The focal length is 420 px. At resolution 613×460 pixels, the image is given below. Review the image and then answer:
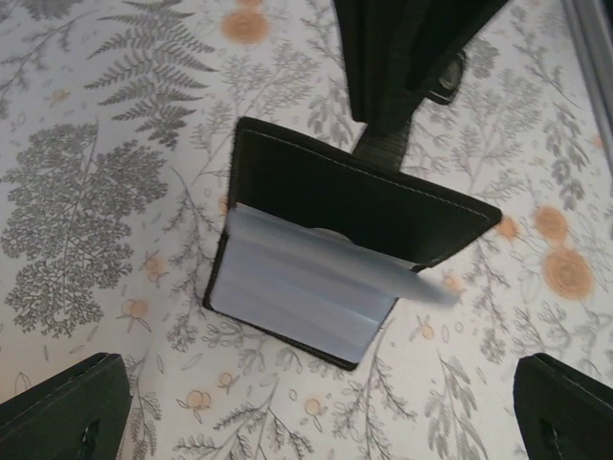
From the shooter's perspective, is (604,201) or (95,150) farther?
(604,201)

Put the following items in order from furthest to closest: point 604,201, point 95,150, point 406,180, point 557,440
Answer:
1. point 604,201
2. point 95,150
3. point 406,180
4. point 557,440

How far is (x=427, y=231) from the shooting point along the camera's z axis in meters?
0.17

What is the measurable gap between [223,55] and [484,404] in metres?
0.33

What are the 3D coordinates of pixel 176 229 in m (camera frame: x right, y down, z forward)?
(-0.088, 0.000, 0.284)

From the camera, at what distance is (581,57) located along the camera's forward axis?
1.288 feet

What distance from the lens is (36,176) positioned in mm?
289

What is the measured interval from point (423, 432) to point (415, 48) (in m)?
0.22

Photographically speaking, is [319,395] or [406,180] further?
[319,395]

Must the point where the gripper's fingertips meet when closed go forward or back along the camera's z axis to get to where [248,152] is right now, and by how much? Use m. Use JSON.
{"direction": "forward", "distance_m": 0.060}

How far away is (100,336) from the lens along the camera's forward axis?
0.831 ft

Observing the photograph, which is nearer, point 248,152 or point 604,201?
point 248,152

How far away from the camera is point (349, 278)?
192mm

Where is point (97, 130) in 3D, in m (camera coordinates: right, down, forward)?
(-0.155, -0.073, 0.307)

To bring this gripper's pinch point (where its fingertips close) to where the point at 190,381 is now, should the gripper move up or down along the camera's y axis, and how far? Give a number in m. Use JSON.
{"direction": "down", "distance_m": 0.056}

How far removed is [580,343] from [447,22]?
10.10 inches

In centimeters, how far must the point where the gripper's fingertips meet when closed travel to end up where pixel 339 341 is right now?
12.1

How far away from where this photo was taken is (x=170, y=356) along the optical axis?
25.3cm

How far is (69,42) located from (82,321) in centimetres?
22.9

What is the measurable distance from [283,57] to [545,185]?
24.1 cm

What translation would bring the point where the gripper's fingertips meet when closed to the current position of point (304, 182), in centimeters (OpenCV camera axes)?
(-0.5, -5.3, 6.7)

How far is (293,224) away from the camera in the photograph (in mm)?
189

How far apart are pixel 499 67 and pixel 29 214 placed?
1.313 feet

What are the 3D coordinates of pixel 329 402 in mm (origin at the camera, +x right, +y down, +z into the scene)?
(14, 104, 251)

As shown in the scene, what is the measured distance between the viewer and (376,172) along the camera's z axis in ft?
0.49

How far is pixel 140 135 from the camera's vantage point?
30.9 centimetres

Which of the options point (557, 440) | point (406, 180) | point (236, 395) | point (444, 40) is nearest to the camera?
point (557, 440)
